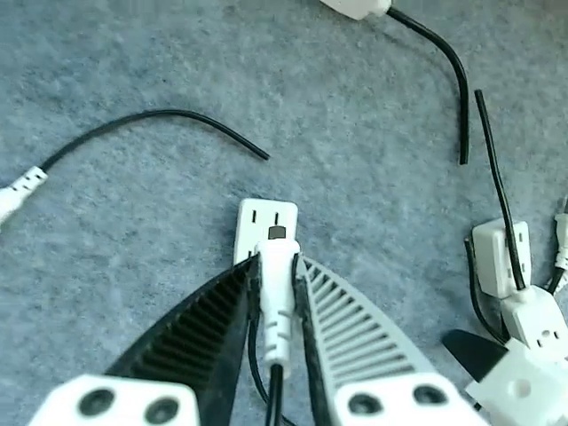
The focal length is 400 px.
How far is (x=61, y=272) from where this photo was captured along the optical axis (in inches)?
7.92

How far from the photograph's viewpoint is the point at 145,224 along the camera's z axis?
0.695 ft

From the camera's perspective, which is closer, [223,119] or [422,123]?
[223,119]

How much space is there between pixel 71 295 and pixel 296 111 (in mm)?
157

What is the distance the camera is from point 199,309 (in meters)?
0.104

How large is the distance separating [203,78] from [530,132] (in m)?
0.234

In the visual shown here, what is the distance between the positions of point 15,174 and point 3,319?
0.232 ft

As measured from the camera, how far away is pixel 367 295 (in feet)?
0.841

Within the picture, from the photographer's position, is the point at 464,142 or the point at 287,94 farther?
the point at 464,142

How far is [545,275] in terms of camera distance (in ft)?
0.991

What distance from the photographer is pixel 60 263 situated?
0.659 feet

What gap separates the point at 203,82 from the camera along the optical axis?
0.219 metres

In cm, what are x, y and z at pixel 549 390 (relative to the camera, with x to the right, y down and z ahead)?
(13.3, 8.8, 19.9)

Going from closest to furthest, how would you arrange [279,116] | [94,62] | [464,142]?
[94,62]
[279,116]
[464,142]

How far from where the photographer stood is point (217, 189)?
0.223 meters

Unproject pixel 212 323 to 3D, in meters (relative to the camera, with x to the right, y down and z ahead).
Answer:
(-0.018, 0.027, 0.101)

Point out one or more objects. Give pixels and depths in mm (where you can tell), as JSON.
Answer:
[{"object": "white outlet socket", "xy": [267, 221], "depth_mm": 215}, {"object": "white two-prong plug", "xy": [276, 282]}]

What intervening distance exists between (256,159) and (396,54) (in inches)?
4.51
